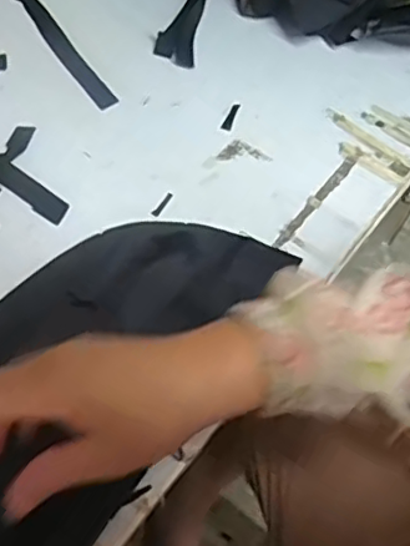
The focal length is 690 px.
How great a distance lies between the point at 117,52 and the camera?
67.5cm

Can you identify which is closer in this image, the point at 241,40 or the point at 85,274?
the point at 85,274

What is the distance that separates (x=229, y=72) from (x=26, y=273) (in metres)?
0.287

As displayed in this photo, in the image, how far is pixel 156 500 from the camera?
0.501 meters

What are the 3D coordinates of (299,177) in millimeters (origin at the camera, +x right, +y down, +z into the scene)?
(86, -89, 642)

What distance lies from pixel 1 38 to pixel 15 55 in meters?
0.029

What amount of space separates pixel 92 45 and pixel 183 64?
9.3 centimetres

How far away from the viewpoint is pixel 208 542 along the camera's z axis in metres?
1.187

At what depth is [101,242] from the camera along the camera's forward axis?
58.0cm

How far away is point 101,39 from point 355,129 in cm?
26.5

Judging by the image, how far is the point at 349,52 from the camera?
27.89 inches

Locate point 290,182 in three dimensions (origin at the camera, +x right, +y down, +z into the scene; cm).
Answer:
(7.8, -8.4, 64.1)

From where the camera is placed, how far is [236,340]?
0.357 meters

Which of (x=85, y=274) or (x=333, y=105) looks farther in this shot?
(x=333, y=105)

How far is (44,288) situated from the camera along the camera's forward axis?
1.838 ft

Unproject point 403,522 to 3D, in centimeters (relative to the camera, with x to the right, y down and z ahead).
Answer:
(14.5, 18.3, 54.1)

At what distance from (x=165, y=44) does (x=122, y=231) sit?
224mm

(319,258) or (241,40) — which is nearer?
(319,258)

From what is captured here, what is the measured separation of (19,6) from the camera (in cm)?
70.0

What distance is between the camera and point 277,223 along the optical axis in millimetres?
617

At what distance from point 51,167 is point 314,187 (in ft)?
0.782
